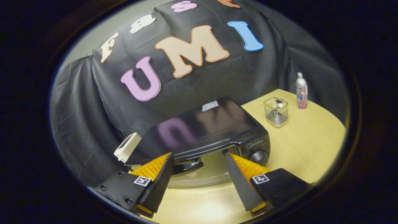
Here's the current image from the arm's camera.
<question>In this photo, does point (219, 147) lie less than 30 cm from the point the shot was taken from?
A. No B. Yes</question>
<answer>B</answer>
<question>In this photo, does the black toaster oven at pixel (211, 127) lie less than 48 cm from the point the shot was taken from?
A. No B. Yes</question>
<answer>B</answer>
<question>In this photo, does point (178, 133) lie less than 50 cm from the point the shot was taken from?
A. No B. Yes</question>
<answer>B</answer>
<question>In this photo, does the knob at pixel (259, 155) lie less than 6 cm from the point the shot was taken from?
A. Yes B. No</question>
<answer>B</answer>
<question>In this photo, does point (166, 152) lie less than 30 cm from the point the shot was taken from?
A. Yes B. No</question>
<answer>A</answer>
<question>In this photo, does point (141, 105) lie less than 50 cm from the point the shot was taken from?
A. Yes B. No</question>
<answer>B</answer>
